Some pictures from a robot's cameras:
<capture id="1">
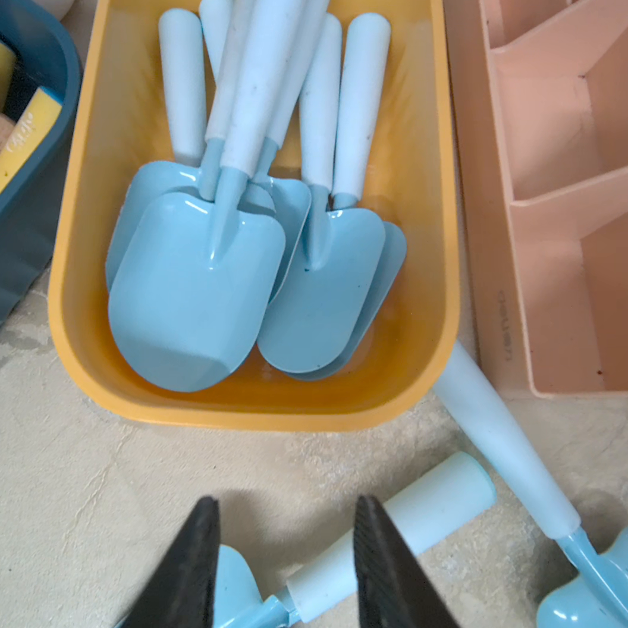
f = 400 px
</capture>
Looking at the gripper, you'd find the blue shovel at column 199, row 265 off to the left in this shot.
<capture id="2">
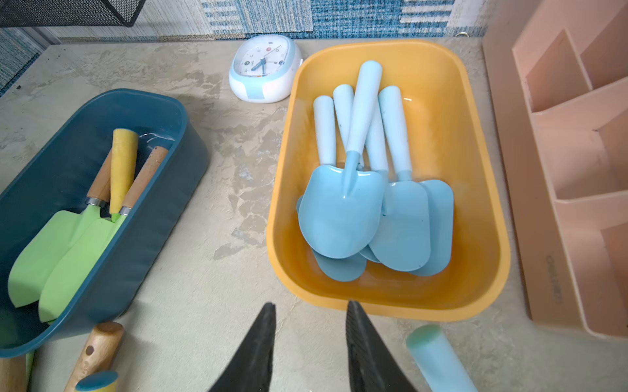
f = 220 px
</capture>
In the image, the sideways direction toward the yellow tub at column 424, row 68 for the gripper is right.
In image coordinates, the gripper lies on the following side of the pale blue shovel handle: left.
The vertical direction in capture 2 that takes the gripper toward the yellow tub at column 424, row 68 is up.
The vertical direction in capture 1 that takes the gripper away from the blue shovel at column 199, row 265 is down.
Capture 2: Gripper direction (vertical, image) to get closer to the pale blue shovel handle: up.
